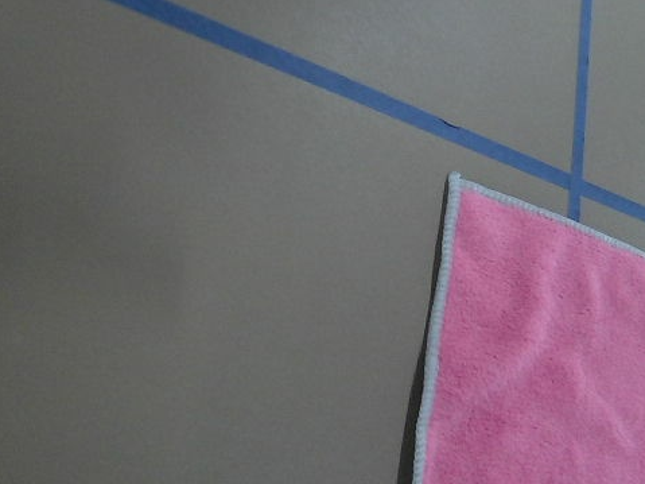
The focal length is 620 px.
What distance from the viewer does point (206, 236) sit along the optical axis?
25.0 centimetres

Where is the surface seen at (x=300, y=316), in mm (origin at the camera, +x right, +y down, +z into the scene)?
(-9, 31, 265)

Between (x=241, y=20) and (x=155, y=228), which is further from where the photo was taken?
(x=241, y=20)

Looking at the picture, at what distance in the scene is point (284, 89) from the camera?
27.3cm

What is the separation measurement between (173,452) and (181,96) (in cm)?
13.6

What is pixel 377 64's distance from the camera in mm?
297

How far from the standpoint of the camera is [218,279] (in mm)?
250

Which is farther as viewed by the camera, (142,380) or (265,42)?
(265,42)

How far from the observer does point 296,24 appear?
0.279m

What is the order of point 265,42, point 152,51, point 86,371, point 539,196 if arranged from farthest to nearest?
point 539,196, point 265,42, point 152,51, point 86,371

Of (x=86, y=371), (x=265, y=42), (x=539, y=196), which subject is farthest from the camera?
(x=539, y=196)

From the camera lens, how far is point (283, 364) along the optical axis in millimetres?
260

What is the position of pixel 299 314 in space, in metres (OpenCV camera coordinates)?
(-0.009, 0.031, 0.265)

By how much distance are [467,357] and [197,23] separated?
194mm

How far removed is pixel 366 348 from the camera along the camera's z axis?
27.9cm

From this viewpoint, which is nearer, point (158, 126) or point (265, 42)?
point (158, 126)

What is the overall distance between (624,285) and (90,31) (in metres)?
0.312

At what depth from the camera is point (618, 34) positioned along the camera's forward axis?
391 mm

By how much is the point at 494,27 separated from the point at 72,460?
289 mm

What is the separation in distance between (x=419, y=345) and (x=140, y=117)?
158 millimetres

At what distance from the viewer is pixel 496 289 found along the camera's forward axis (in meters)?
0.313

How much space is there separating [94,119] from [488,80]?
20.3 centimetres

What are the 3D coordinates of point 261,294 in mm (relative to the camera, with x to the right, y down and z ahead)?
(-25, 21, 258)
